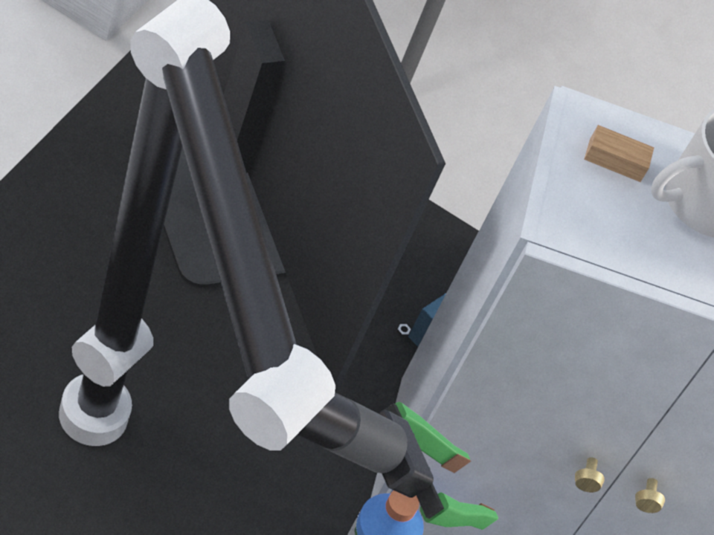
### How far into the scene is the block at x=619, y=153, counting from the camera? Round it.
1.6 m

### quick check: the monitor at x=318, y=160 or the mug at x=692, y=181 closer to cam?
the mug

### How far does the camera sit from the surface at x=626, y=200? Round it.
1.6 m

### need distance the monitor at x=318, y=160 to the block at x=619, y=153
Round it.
0.4 m

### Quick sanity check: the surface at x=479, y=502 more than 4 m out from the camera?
no

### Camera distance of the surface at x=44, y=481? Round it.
1.9 m

